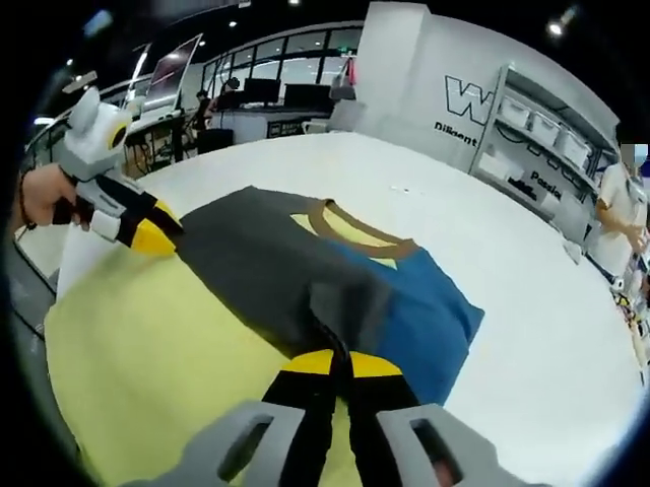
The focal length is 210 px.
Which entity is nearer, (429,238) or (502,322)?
(502,322)

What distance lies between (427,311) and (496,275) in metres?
0.157

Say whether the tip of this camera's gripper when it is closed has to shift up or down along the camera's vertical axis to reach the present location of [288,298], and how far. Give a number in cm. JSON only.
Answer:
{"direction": "up", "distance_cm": 2.0}

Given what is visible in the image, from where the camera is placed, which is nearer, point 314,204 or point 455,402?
point 455,402

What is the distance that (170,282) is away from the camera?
0.149m

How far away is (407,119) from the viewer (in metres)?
2.043

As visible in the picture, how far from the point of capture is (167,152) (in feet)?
8.006

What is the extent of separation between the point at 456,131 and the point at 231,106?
2684mm

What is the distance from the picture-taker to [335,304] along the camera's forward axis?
160 mm

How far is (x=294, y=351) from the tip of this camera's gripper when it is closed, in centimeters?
4.2

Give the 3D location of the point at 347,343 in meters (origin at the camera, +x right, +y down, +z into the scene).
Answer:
(0.007, 0.060, 0.134)

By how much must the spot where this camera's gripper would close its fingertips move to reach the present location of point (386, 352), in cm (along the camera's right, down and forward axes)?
(2.2, 1.3, 0.6)

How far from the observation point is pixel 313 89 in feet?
7.399

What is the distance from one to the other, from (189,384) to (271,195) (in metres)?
0.256

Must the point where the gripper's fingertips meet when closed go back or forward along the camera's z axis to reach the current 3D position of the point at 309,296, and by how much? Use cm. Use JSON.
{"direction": "forward", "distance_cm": 3.7}

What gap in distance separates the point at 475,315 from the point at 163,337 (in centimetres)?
27.1

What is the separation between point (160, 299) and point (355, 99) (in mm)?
2642

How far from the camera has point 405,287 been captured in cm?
18.7

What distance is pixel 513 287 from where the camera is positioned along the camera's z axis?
219 millimetres

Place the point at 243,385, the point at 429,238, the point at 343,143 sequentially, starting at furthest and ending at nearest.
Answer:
the point at 343,143 → the point at 429,238 → the point at 243,385

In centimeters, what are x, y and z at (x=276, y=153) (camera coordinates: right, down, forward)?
(-14.9, -24.4, 46.8)

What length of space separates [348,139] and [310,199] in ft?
1.984

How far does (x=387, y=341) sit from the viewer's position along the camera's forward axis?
0.463 feet

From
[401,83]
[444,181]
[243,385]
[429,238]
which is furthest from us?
[401,83]

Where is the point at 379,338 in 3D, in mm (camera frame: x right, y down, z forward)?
(30, 60, 142)

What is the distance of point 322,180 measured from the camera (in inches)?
14.40

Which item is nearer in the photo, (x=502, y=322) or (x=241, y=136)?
(x=502, y=322)
